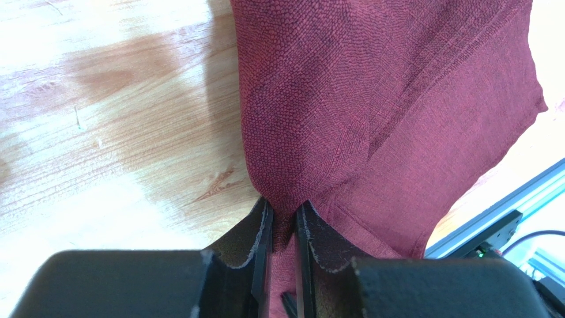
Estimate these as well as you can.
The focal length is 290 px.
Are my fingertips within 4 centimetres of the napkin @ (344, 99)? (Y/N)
N
